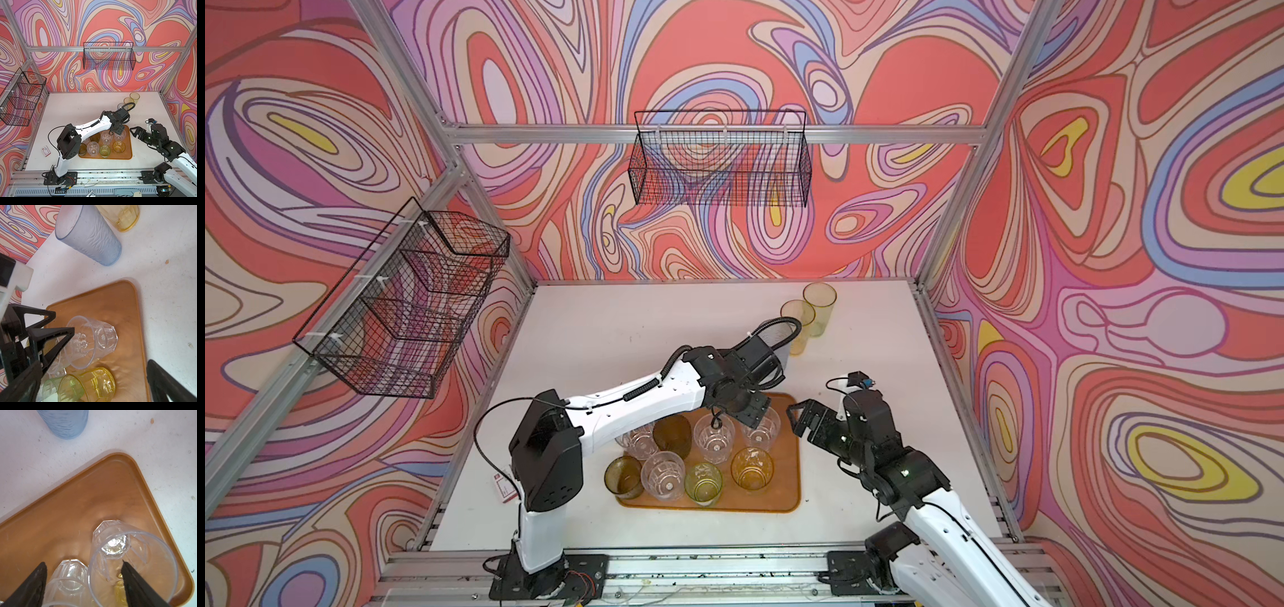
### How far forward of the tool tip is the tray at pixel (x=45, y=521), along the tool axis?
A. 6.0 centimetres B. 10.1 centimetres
B

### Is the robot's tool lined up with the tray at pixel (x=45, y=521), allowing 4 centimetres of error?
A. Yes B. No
B

